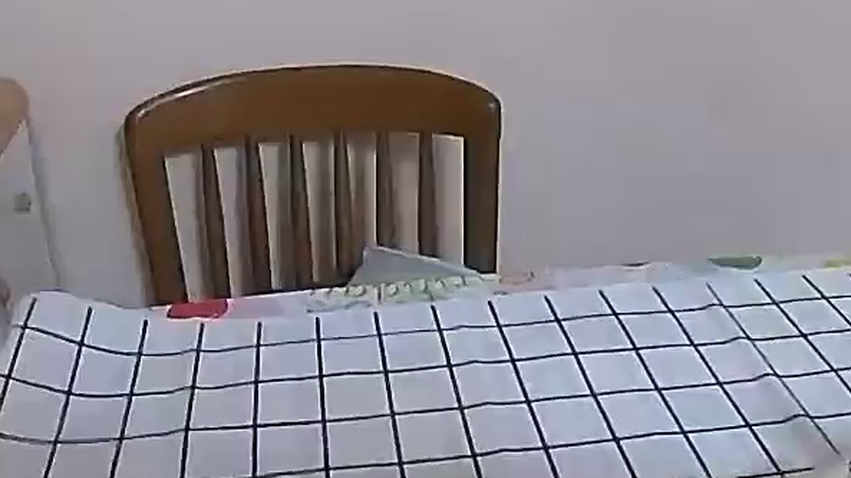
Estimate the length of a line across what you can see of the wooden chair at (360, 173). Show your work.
True size ≈ 46.6 cm
Endpoints: (128, 197), (499, 159)
Size in the image = √((499 - 128)² + (197 - 159)²) = 373 px
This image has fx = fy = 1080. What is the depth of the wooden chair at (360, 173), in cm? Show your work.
Depth = focal length · true size / size in the image = 1080 · 46.6 / 373 = 134.9 cm
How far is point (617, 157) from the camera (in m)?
1.476
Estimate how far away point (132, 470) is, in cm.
57.0
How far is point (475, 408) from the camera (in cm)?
61.9
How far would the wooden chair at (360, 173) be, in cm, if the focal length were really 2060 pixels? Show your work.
Depth = focal length · true size / size in the image = 2060 · 46.6 / 373 = 257.4 cm
